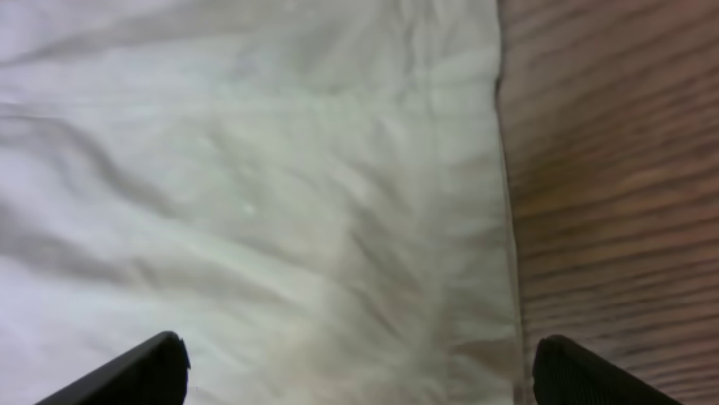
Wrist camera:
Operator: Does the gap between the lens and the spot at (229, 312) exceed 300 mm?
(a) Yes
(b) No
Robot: b
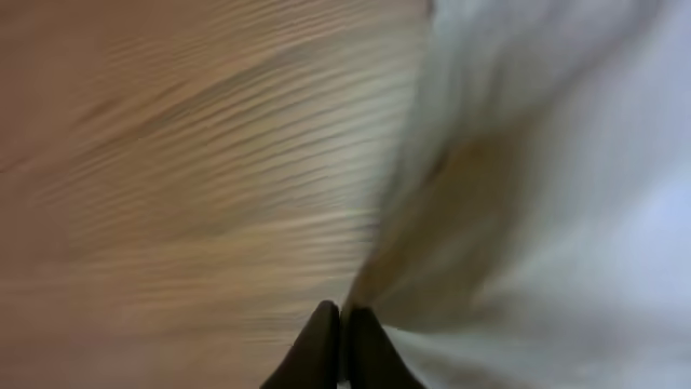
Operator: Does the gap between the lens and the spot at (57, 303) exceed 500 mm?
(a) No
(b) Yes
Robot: a
